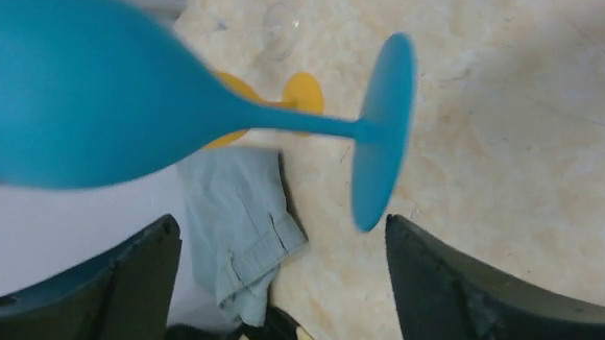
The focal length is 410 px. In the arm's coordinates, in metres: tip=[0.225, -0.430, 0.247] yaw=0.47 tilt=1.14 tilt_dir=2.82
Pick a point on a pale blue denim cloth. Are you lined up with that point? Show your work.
Pale blue denim cloth: at (244, 233)
Spot straight below the gripper: (568, 169)
Error right in the picture: about -0.371 m
Error up in the picture: about -0.134 m
Picture right, in the arm's axes = (cos(yaw), sin(yaw)) = (cos(0.47), sin(0.47)) = (0.892, 0.453)
Picture up, in the arm's axes = (-sin(yaw), cos(yaw)) = (-0.453, 0.892)
Move = error right * picture right + error up * picture up = -0.371 * (0.892, 0.453) + (-0.134) * (-0.453, 0.892) = (-0.270, -0.288) m
New position = tip + move = (0.225, -0.430) + (-0.270, -0.288) = (-0.045, -0.718) m
Length of the move = sqrt((-0.270)^2 + (-0.288)^2) = 0.395 m
Lined up (within 0.02 m)? 0.395 >= 0.02, so no
